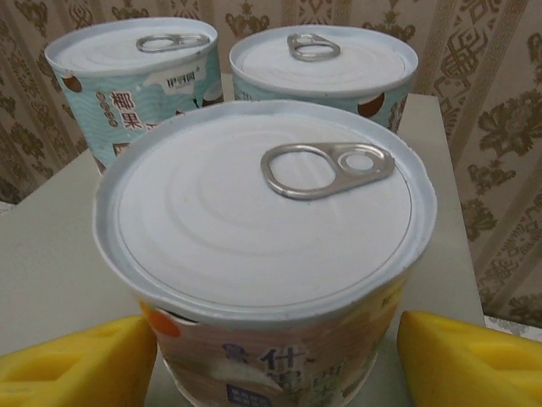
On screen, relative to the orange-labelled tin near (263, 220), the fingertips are lower.
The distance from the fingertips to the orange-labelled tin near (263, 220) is 4.2 cm.
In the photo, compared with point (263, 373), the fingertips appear higher.
